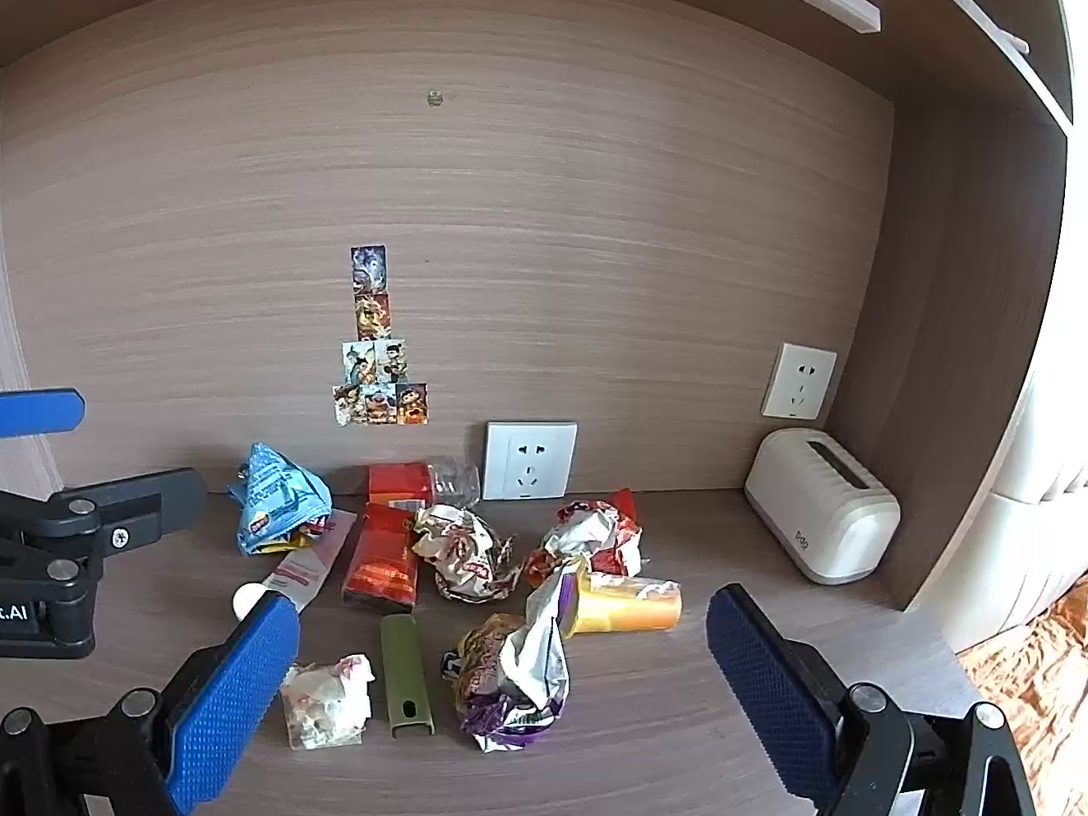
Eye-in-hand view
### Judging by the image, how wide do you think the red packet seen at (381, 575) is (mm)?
48 mm

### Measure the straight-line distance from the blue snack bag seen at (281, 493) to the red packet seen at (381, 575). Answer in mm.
113 mm

